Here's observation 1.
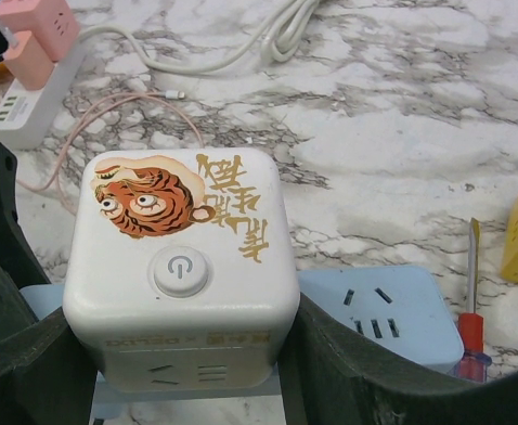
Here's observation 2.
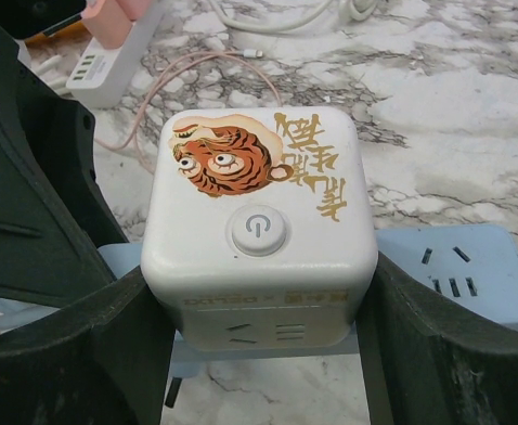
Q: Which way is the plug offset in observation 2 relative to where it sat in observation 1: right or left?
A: right
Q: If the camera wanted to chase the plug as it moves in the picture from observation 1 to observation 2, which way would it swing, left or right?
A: right
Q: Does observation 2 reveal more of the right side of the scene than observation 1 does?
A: no
